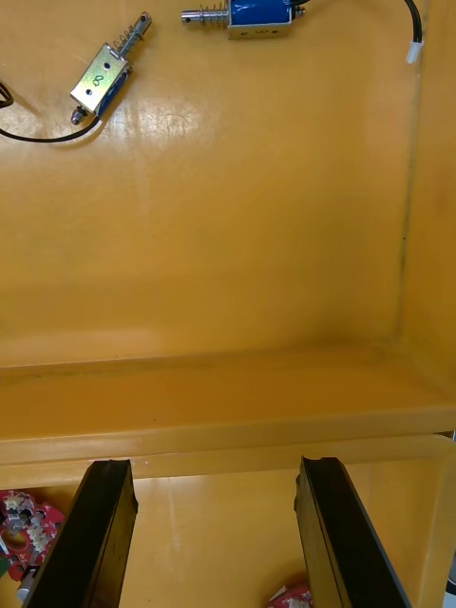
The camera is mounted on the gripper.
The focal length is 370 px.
Operator: Identify whichever of point column 149, row 432 and point column 425, row 488 lies farther from the camera.
Robot: point column 425, row 488
Operator: depth from camera for point column 247, row 36
Use millimetres. Roughly is fine. Leave out the unit.
Robot: 183
Operator: How far is point column 410, row 73 from where the picture was taken? Use millimetres. Roughly is fine. Leave out the unit.
Robot: 194
Operator: Along the viewing direction, how far away is point column 279, row 430? Use millimetres. Roughly is fine. Leave out the unit.
Robot: 181
Operator: In the actual world, point column 425, row 488 is how far from point column 247, row 36? Use millimetres. Roughly is fine. Leave out the unit.
Robot: 259
Operator: How far from point column 424, row 398 is point column 75, row 128? Use millimetres. Roughly is fine. Leave out the unit.
Robot: 228
